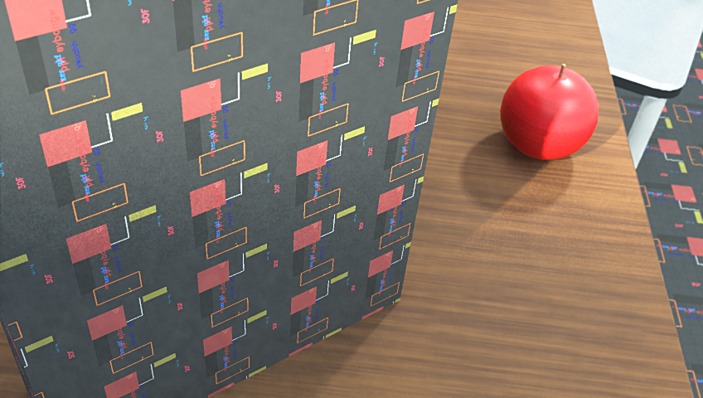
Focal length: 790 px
**What distance separates the point at (395, 190) from the camera? Measure in cm.**
40.4 centimetres

**What distance separates the point at (453, 151) from the camera? Measure in cm.**
58.9 centimetres

**What distance separates the point at (72, 85) from the camera? Measure in cm.**
25.5 centimetres

